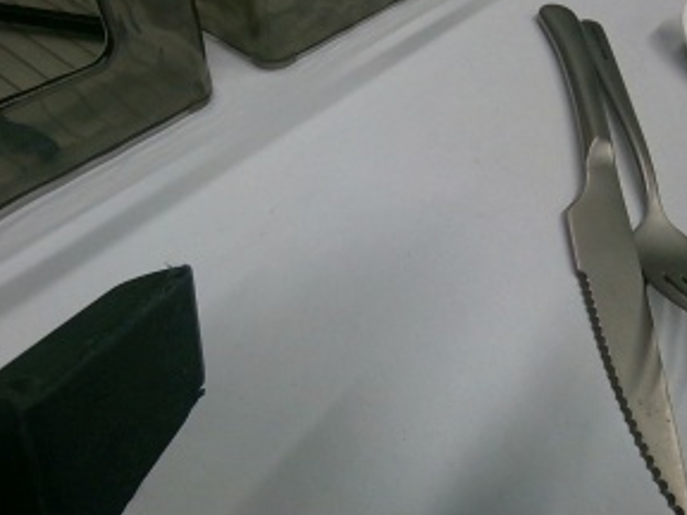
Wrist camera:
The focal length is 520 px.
Q: Please determine whether the point at column 559, row 394 is closer to the camera than the point at column 120, row 96.
A. No
B. Yes
A: B.
Q: Where along the depth axis is the point at column 287, row 253, counting from the camera?
A. 103 cm
B. 55 cm
C. 30 cm
D. 16 cm
A: D.
Q: camera to the point at column 10, row 222 distance pls
A. 10 cm
B. 17 cm
A: B.
Q: How far does the point at column 621, row 122 lie from the point of view of this shot?
A. 32 cm
B. 19 cm
A: B.
Q: Are the camera and the point at column 34, row 172 separated by more than 10 cm?
A. No
B. Yes
A: B.
Q: Please report the distance between the lens and the point at column 394, row 418.
A. 7 cm
B. 13 cm
C. 25 cm
A: B.
